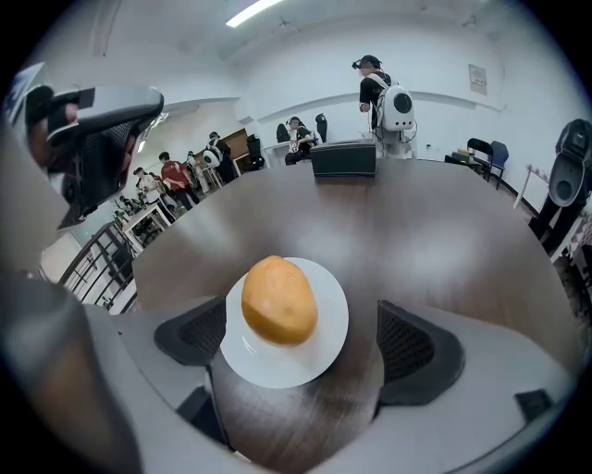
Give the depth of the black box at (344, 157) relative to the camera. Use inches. 15.7 in.
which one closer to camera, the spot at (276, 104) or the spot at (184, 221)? The spot at (184, 221).
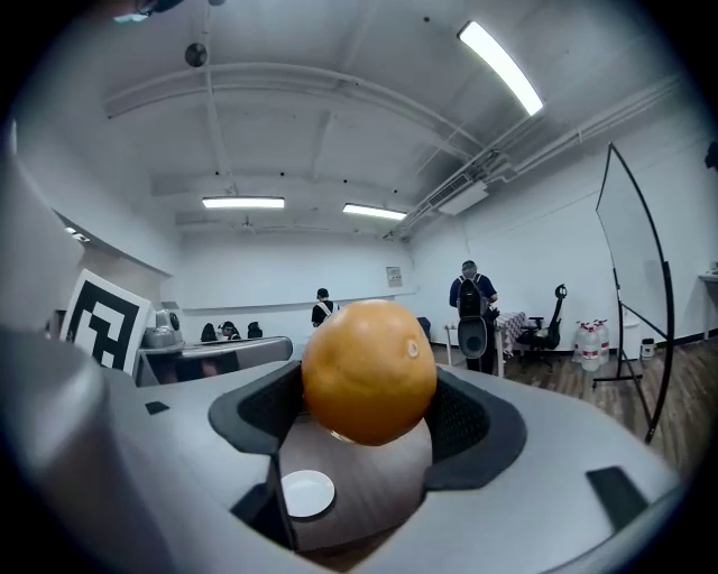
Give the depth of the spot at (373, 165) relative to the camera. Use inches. 107.9 in.
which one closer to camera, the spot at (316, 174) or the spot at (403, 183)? The spot at (316, 174).
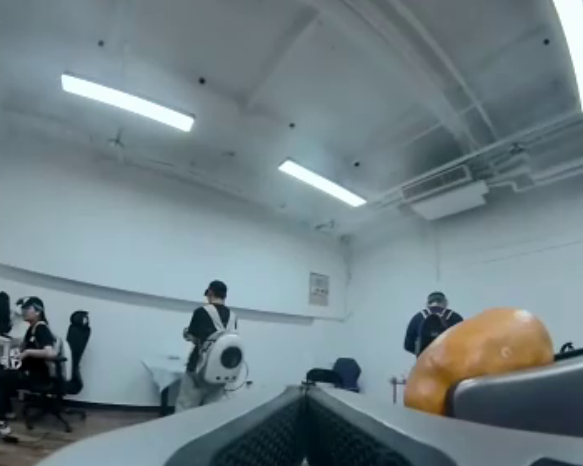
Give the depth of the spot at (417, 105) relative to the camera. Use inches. 102.5 in.
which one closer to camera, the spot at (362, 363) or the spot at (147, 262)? The spot at (147, 262).
